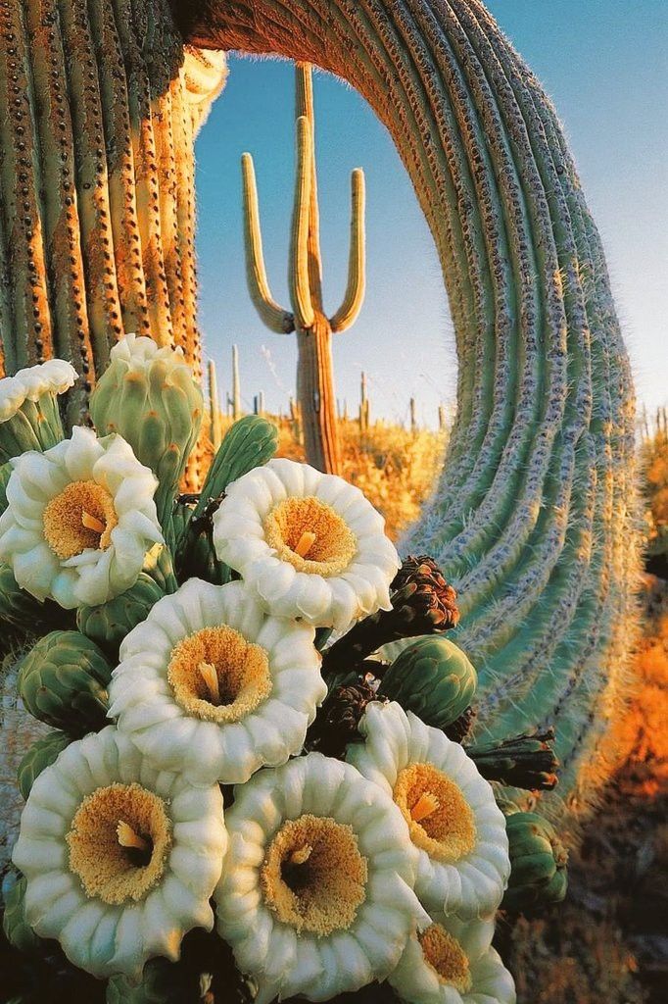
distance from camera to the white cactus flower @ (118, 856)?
40.4 centimeters

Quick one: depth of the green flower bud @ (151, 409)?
43.6 centimeters

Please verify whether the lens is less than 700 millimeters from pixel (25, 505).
yes

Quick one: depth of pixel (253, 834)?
40.1 centimeters

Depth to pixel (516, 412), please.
64.4 centimeters

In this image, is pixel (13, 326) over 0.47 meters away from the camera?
yes

